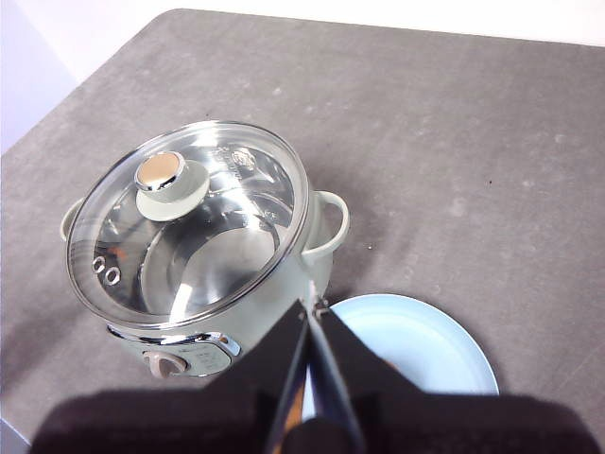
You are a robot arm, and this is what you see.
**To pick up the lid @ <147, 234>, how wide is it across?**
0.232 metres.

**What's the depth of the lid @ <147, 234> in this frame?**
0.486 metres.

